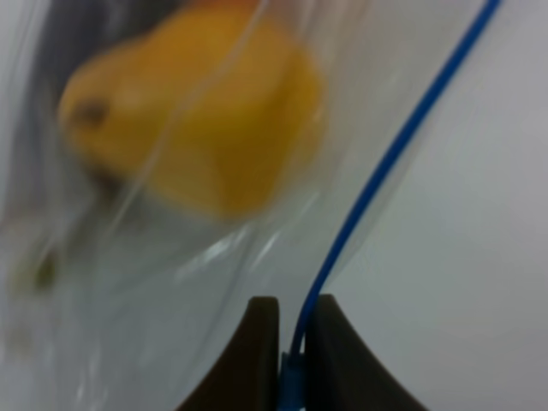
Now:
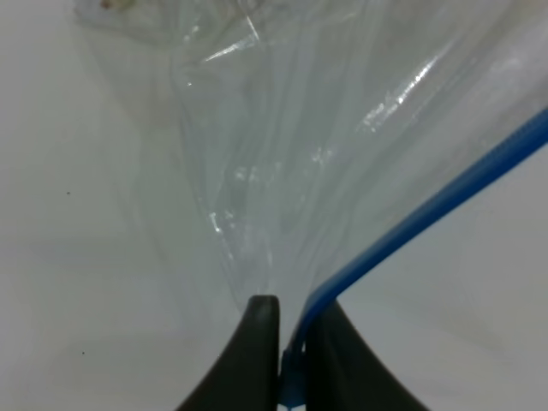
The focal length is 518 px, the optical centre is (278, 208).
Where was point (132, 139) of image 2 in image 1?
out of view
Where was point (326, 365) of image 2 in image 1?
on the gripper
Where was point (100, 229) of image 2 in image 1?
out of view
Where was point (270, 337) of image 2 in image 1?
on the gripper
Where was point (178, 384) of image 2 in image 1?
out of view
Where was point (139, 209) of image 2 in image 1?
out of view
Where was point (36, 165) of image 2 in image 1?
out of view
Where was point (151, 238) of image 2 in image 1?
out of view
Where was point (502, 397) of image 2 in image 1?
out of view
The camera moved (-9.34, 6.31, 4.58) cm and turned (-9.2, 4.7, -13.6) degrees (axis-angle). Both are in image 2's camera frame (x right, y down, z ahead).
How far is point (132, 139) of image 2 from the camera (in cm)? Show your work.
Same point in image 1: out of view, so can't triangulate
Estimated depth ≈ 18.6 cm
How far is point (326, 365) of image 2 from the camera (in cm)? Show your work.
Same point in image 1: it moves with the camera, so can't triangulate
Estimated depth ≈ 9.2 cm
